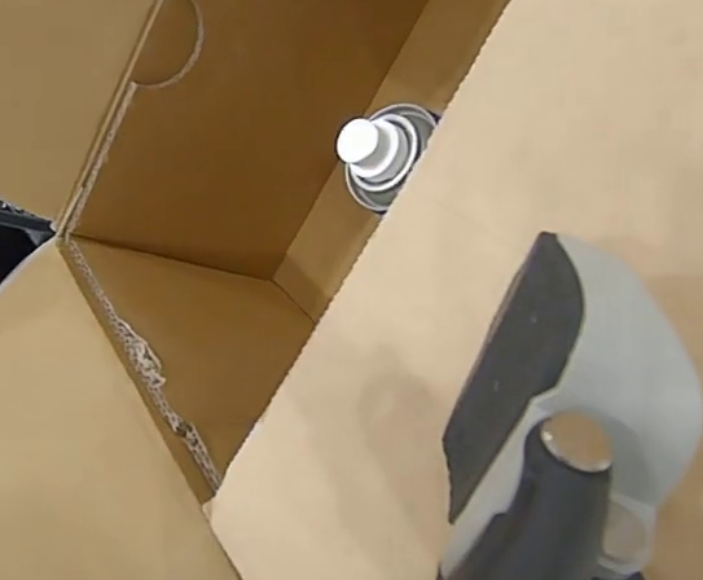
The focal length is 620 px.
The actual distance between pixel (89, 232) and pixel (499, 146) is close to 0.221m.
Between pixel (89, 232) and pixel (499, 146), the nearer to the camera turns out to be pixel (499, 146).
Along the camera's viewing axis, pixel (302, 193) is 0.353m out.
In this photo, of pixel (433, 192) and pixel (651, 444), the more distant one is pixel (433, 192).
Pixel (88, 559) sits 0.195m from the camera.
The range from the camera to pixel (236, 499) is 0.180m.
